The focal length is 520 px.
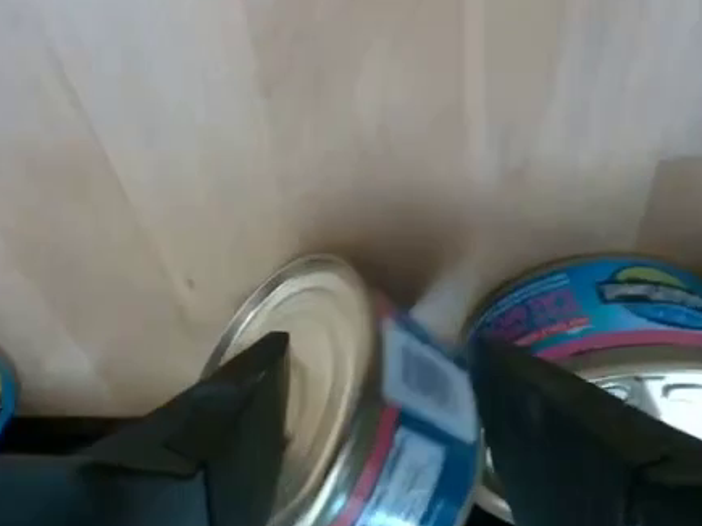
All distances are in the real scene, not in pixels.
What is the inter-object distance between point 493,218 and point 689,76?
0.05 meters

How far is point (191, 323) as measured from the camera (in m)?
0.18

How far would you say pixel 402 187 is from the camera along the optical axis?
0.451 feet

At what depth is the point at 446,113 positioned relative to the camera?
12.3 centimetres

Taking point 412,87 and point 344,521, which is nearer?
point 344,521

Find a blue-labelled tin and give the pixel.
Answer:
[349, 413]

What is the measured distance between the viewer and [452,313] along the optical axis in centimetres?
16.7

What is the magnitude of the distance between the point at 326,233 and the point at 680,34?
0.303 ft

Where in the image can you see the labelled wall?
(430,379)

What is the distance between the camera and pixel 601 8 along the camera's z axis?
10.7cm

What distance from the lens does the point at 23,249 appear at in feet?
0.52

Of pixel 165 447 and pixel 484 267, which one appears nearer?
pixel 165 447

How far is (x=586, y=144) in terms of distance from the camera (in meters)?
0.13

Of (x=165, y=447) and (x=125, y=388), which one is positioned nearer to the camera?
(x=165, y=447)

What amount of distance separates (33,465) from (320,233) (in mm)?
116

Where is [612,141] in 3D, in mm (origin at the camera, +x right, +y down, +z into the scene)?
(62, -29, 125)

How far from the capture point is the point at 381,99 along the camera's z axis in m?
0.12

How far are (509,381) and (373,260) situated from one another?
0.07 metres

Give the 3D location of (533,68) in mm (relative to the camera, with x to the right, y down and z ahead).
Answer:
(40, -42, 115)
